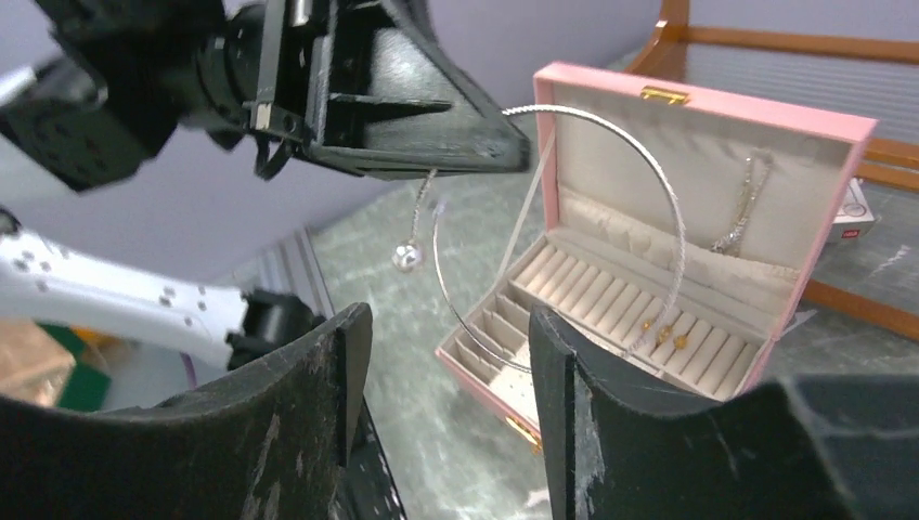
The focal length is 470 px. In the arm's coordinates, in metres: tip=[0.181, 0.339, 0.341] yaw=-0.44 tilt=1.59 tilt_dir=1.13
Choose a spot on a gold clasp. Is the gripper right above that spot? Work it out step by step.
Gold clasp: at (674, 98)
Spot straight below the gripper: below the image
Offset right in the image ≈ 0.125 m
Offset up in the image ≈ 0.200 m
Image right, in the arm's axes = (cos(yaw), sin(yaw)) = (cos(-0.44), sin(-0.44)) = (0.905, -0.426)
Image up, in the arm's axes = (-sin(yaw), cos(yaw)) = (0.426, 0.905)
Move = offset right × image right + offset up × image up = 0.125 × (0.905, -0.426) + 0.200 × (0.426, 0.905) = (0.198, 0.128) m
New position = tip + move = (0.181, 0.339) + (0.198, 0.128) = (0.379, 0.467) m
Length of the move = √(0.198² + 0.128²) = 0.236 m
Lined up (within 0.02 m)? 0.236 ≥ 0.02, so no
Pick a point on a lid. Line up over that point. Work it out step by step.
Lid: at (703, 129)
Spot straight below the gripper: below the image
Offset right in the image ≈ 0.144 m
Offset up in the image ≈ 0.201 m
Image right, in the arm's axes = (cos(yaw), sin(yaw)) = (cos(-0.44), sin(-0.44)) = (0.905, -0.426)
Image up, in the arm's axes = (-sin(yaw), cos(yaw)) = (0.426, 0.905)
Move = offset right × image right + offset up × image up = 0.144 × (0.905, -0.426) + 0.201 × (0.426, 0.905) = (0.216, 0.121) m
New position = tip + move = (0.181, 0.339) + (0.216, 0.121) = (0.397, 0.460) m
Length of the move = √(0.216² + 0.121²) = 0.248 m
Lined up before the move (within 0.02 m)? 0.248 ≥ 0.02, so no
